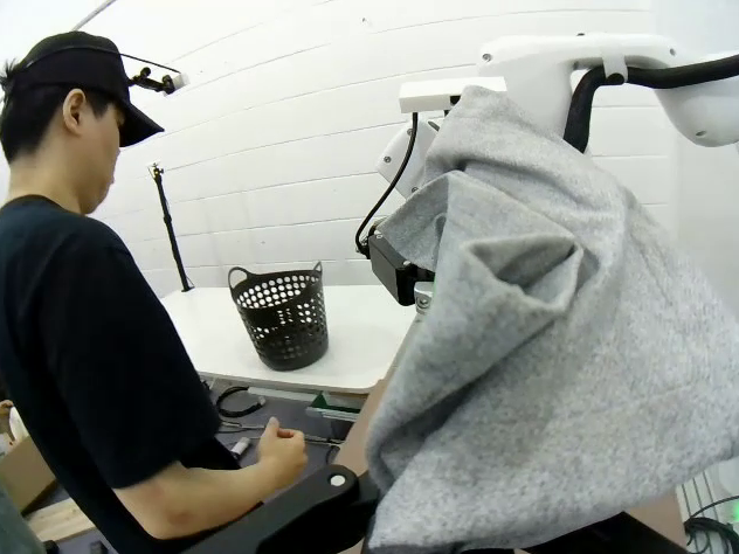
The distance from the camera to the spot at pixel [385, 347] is 1.06 meters.
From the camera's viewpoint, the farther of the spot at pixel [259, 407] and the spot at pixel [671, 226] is the spot at pixel [259, 407].
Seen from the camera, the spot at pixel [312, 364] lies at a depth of 1.03 meters.
